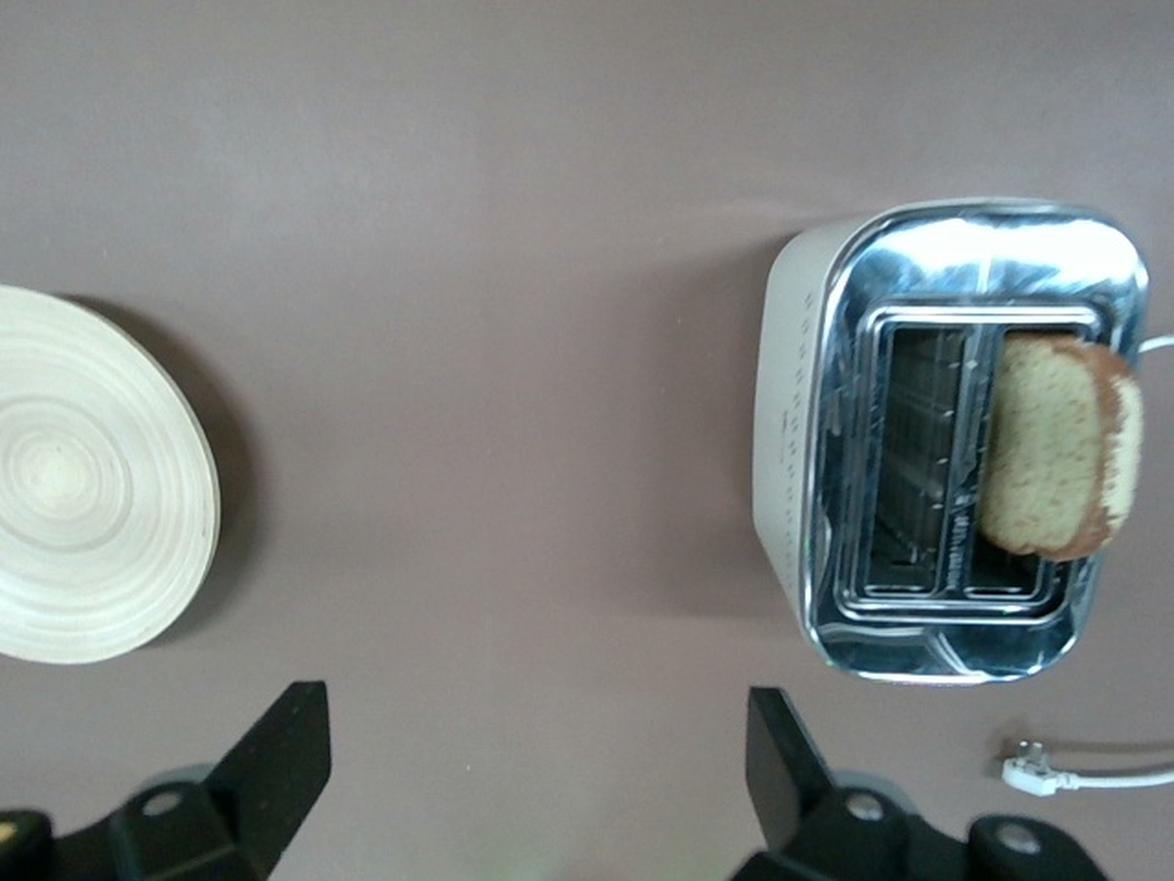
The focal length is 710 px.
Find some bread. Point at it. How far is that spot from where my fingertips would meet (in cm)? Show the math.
Where the fingertips would meet: at (544, 702), depth ≈ 16.4 cm
Bread: at (1055, 468), depth ≈ 32.6 cm
Ahead = object depth − fingertip depth = 32.6 − 16.4 = 16.2 cm
Right of the fingertips ≈ 22.5 cm
Down from the fingertips ≈ -4.8 cm
Total distance = √(ahead² + right² + down²) = √(16.2² + 22.5² + (-4.8)²) = 28.1 cm
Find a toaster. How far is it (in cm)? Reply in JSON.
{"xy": [848, 461], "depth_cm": 35.5}
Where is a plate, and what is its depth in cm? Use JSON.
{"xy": [92, 498], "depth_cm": 54.5}
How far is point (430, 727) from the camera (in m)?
0.611
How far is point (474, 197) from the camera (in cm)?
50.4
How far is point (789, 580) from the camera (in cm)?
40.0
